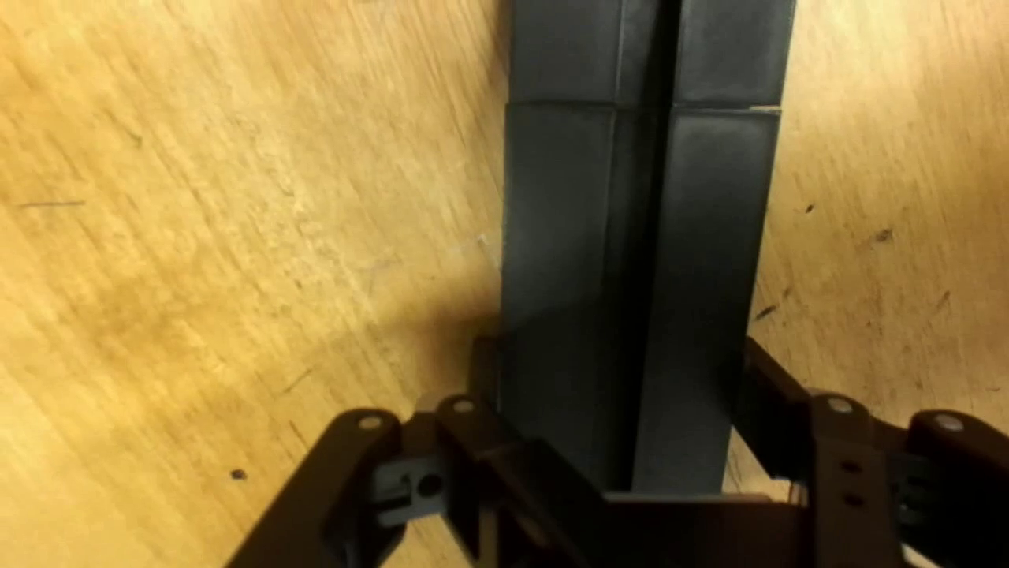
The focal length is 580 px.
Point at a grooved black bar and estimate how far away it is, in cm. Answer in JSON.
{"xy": [720, 155], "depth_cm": 13.3}
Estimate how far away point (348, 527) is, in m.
0.090
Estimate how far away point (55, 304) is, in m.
0.161
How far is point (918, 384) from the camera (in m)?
0.171
